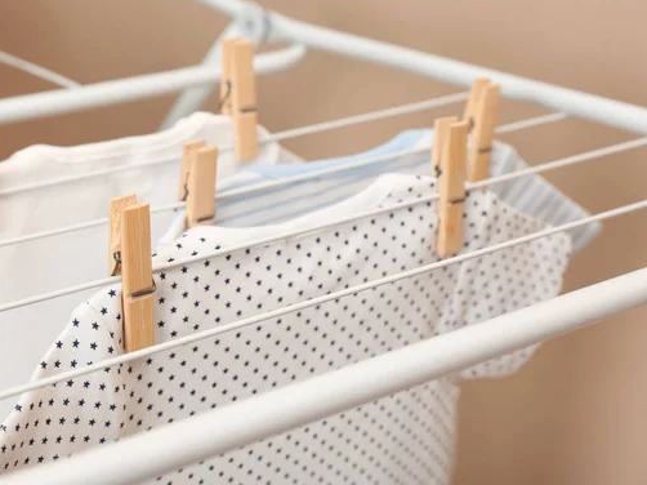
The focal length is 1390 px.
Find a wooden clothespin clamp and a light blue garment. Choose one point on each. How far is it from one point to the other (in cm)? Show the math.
Wooden clothespin clamp: at (133, 268), depth ≈ 65.6 cm
Light blue garment: at (364, 176), depth ≈ 80.0 cm
Gap across the image ≈ 12.9 cm
Depth gap = 80.0 − 65.6 = 14.4 cm
Straight-line distance = √(gap across the image² + depth gap²) = √(12.9² + 14.4²) = 19.3 cm
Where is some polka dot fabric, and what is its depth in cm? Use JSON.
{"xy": [291, 341], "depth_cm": 74.1}
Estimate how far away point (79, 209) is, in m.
0.79
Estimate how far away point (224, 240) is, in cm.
69.9
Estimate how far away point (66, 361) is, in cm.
66.2
